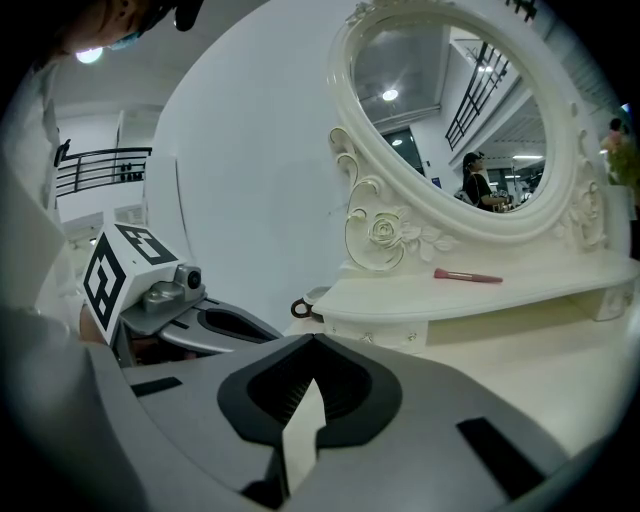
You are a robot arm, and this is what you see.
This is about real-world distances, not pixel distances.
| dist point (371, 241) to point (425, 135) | 5063 millimeters |
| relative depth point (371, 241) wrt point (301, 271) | -160 millimeters |
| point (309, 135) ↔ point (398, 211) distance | 290 millimeters |
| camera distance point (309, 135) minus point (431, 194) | 112 millimeters |
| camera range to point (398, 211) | 251 millimeters |
